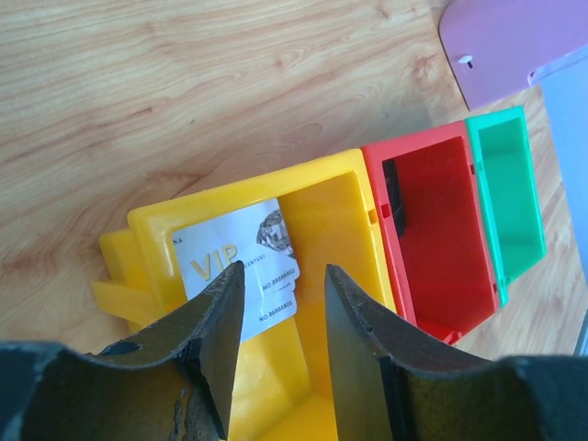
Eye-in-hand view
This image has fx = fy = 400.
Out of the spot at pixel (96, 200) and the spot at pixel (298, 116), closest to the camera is the spot at pixel (96, 200).
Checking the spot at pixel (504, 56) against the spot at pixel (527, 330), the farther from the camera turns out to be the spot at pixel (527, 330).
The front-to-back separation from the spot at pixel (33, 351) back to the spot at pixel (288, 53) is 0.242 m.
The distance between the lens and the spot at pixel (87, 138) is 0.184 m.
